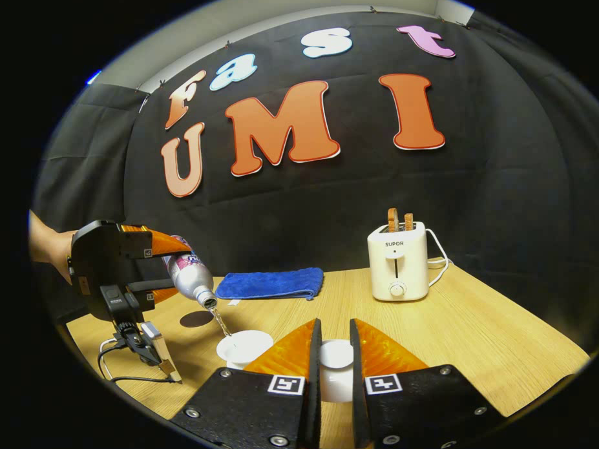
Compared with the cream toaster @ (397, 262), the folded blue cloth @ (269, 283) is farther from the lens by 8.3 inches.
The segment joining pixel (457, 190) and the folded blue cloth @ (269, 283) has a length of 23.1 inches.
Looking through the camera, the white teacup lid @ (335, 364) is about 3.5 inches away.
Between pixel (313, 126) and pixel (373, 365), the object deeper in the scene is pixel (313, 126).
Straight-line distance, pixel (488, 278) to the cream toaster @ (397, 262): 16.2 inches.
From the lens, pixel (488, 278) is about 15.7 inches away.
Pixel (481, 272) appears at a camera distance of 16.3 inches.
